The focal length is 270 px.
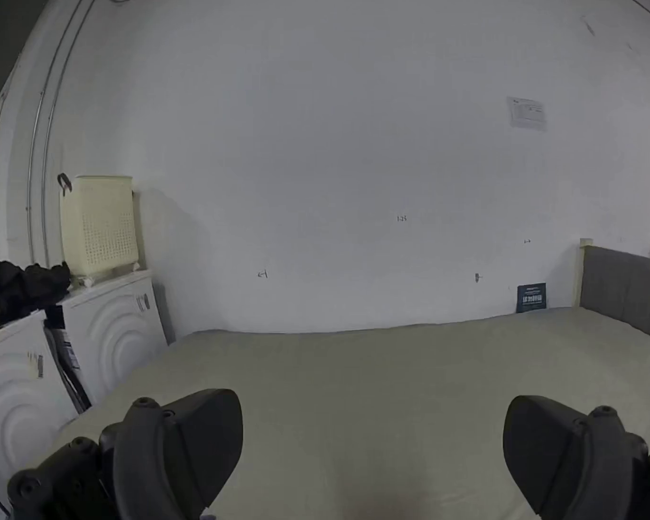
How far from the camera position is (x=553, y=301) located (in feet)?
3.351

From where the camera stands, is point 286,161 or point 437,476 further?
point 286,161

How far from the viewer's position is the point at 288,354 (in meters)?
0.973

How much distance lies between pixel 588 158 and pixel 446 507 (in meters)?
1.646

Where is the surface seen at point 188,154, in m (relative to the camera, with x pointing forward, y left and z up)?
(1.212, 0.707, 0.530)

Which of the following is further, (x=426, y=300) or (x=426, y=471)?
(x=426, y=300)

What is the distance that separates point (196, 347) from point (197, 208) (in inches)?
25.69

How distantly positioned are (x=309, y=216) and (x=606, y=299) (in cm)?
139.1

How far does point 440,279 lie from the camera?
1111 millimetres

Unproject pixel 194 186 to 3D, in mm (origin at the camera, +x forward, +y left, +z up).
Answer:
(1232, 657, 365)

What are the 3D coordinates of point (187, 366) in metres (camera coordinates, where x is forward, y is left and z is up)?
(0.909, 0.542, -0.391)

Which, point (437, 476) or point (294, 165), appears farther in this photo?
point (294, 165)

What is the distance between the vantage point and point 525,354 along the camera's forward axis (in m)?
0.675

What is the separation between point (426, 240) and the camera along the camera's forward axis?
109.8 cm

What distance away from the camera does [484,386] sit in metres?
0.584

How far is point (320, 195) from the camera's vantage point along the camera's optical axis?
1142 millimetres

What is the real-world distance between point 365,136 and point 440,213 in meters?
0.468

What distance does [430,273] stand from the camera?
111.4 cm

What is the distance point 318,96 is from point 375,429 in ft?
4.117

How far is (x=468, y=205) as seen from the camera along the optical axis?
1.045m

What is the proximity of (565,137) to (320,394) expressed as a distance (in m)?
1.599
